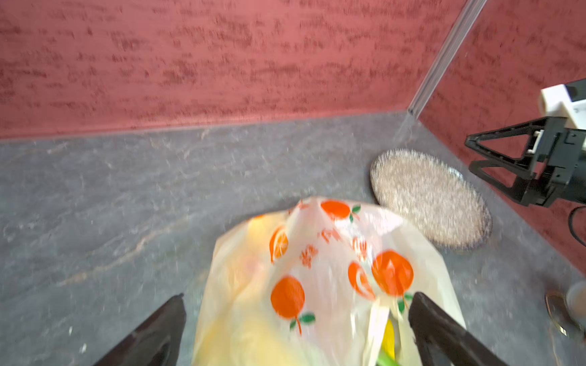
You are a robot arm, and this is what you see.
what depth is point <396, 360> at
26.4 cm
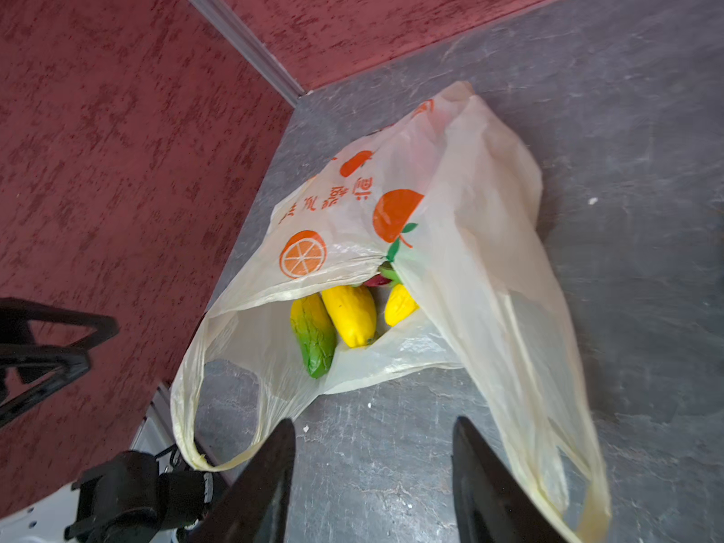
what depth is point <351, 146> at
40.4 cm
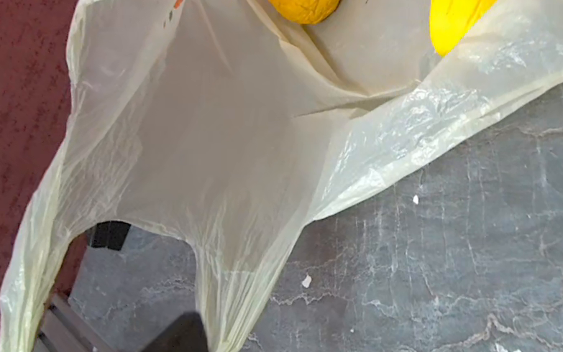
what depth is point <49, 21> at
67.9 cm
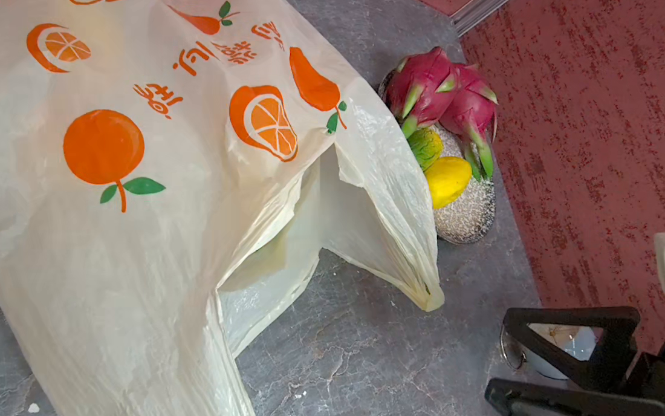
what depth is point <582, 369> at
33.2 cm
